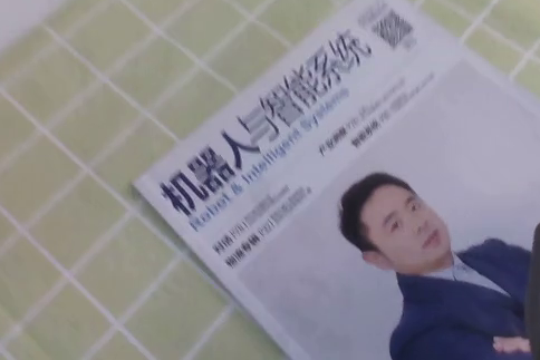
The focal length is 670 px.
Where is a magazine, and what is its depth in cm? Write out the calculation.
Location: (367, 193)
Opposite edges: (272, 336), (535, 100)
Span in the image = sqrt((535 - 272)^2 + (336 - 100)^2) = 353 px
Real span: about 23.3 cm
Distance from the camera = focal length * real span / span in the image = 670 * 23.3 / 353 = 44.2 cm
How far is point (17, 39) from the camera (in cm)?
47.1
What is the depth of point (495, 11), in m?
0.503
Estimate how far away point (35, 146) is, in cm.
44.1
